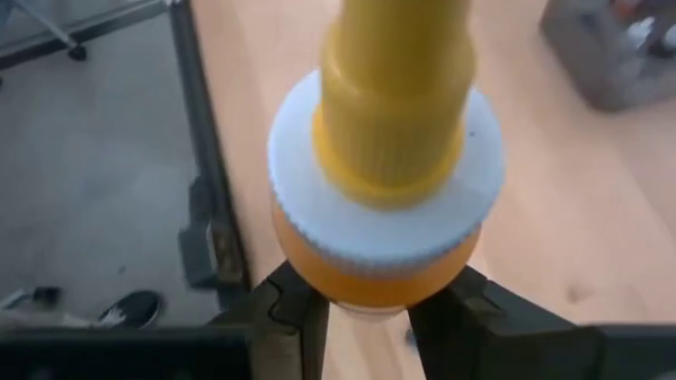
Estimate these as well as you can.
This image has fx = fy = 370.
**Next: the surface at (104, 194) or the surface at (610, 194), which is closer to the camera? Return JSON.**
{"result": "surface at (610, 194)"}

**Kindly provide the distance between the surface at (116, 29) and the surface at (317, 328). Give it in cm. Return JSON.**
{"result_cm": 186.9}

**Camera-to-surface at (633, 15) range? Give it in cm. Return JSON.**
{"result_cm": 35.0}

**Work out how far the surface at (317, 328) is from the camera's viewpoint. Give it in cm. Return JSON.**
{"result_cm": 6.8}

**Order the surface at (512, 16) and the surface at (116, 29) by distance to the camera: which is closest? Return JSON.**
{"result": "surface at (512, 16)"}

**distance from camera to the surface at (97, 299)? Give it in cm. Return JSON.**
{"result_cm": 117.7}

